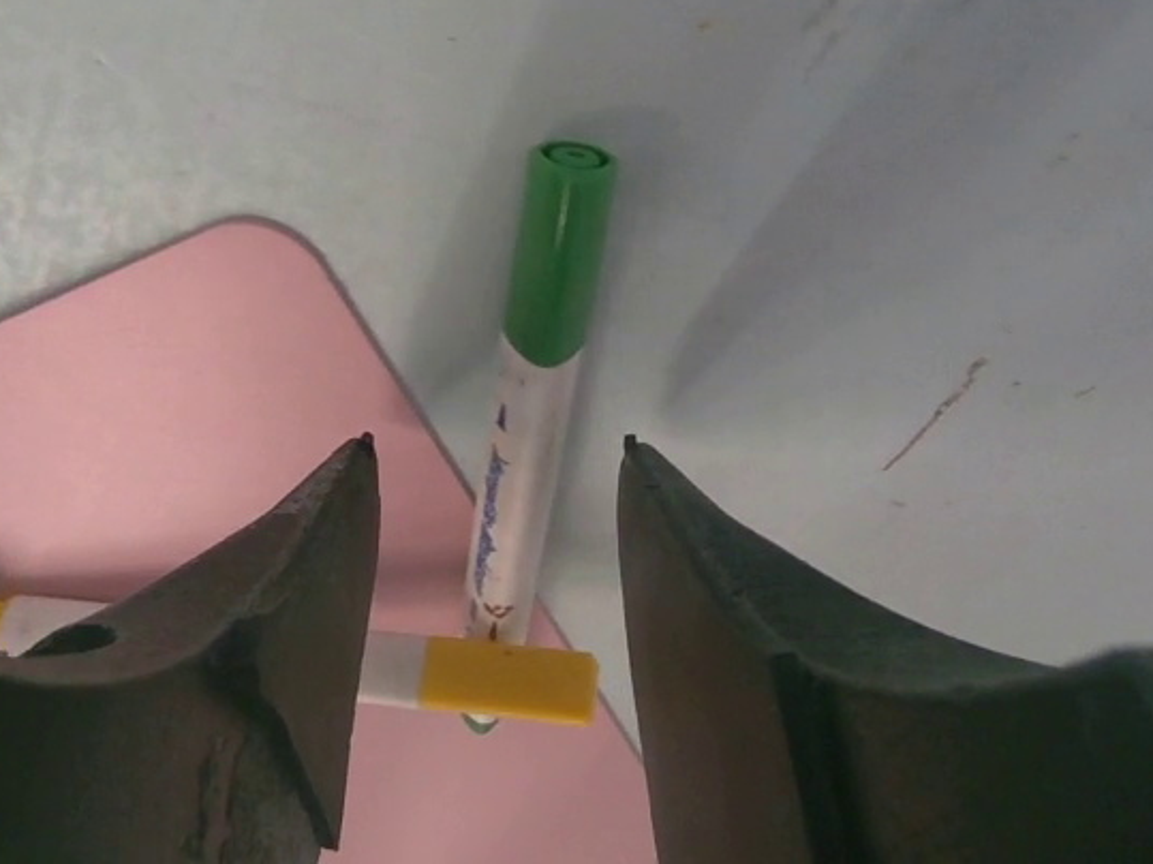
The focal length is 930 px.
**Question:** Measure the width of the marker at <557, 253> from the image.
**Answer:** 0.4 inches.

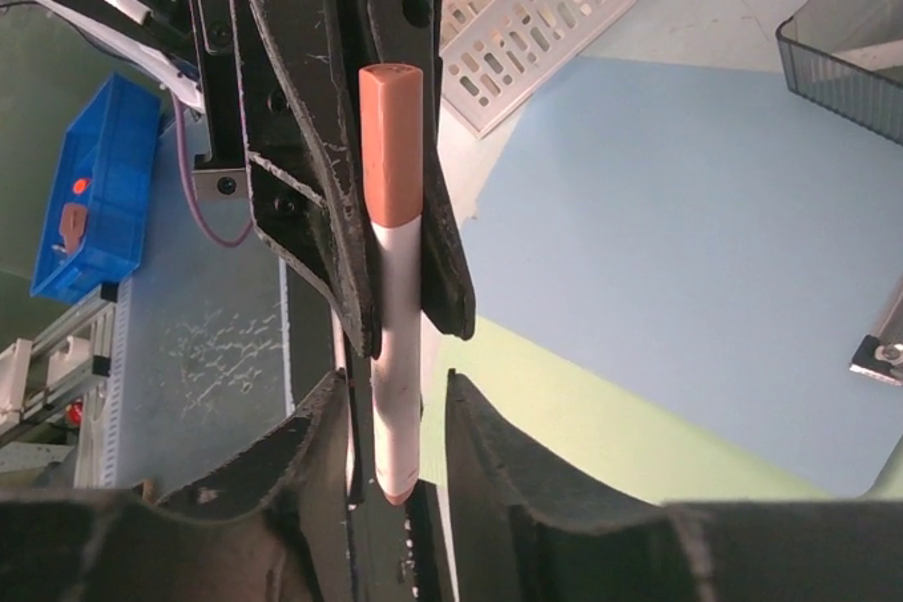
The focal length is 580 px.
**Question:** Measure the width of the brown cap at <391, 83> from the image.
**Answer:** 0.5 inches.

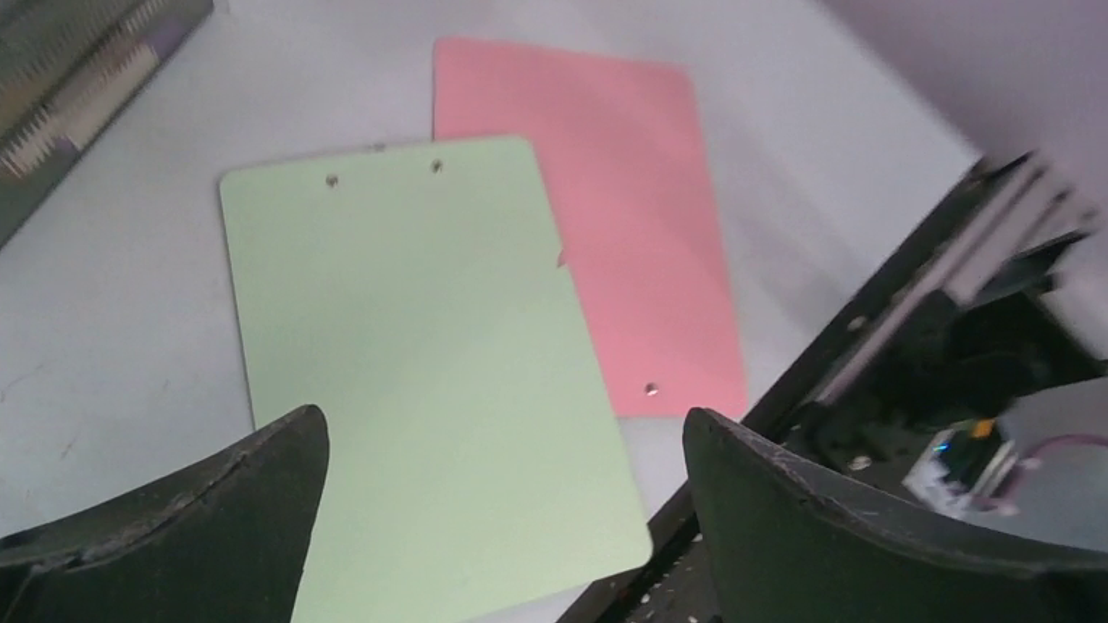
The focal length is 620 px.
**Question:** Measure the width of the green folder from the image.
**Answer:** 8.6 inches.

